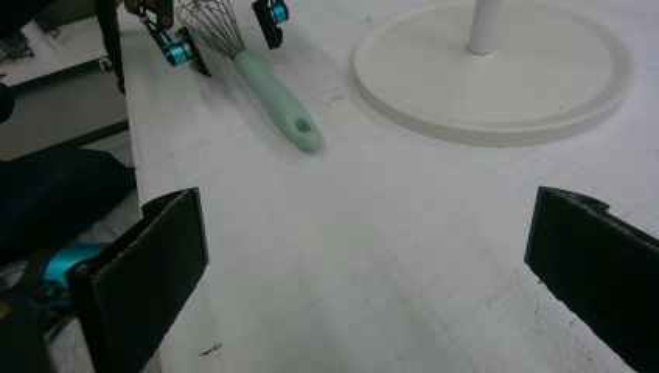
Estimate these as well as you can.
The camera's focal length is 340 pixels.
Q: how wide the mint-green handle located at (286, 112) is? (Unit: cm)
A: Somewhere near 2.3 cm.
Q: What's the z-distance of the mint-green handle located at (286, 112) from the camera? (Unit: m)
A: It's about 0.234 m away.
